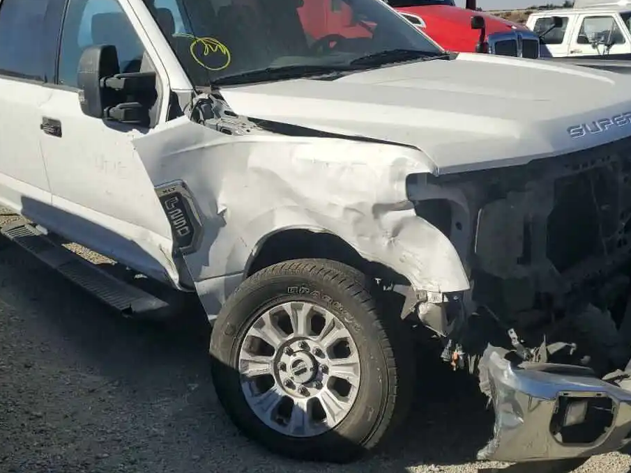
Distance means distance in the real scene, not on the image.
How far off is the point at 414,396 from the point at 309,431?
64 centimetres

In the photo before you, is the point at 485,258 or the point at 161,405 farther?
the point at 161,405

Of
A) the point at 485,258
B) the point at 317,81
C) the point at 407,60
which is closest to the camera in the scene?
the point at 485,258

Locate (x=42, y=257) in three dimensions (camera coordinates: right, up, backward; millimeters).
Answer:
(-1753, -134, -5142)

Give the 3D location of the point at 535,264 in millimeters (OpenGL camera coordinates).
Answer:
(819, -104, -2993)

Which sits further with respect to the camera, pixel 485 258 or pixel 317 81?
pixel 317 81

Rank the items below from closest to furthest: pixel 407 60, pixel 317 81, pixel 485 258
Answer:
pixel 485 258 → pixel 317 81 → pixel 407 60

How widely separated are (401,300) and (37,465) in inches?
67.8

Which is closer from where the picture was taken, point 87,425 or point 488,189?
point 488,189

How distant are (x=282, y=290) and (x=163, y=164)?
751 millimetres

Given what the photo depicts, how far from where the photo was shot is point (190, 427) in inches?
147

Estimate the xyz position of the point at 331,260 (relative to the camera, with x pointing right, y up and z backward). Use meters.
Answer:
(0.06, -0.10, -3.26)

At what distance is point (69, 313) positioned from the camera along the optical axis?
522cm

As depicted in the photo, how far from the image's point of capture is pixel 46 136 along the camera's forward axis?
4630 mm

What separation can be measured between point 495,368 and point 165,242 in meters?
1.84

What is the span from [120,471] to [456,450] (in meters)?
1.44

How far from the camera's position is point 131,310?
4103 millimetres

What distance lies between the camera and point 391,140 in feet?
9.70

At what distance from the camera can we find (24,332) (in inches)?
193

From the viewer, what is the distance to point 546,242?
3096 mm

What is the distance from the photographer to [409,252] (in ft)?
9.51

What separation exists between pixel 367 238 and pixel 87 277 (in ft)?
7.54

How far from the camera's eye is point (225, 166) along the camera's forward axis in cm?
342
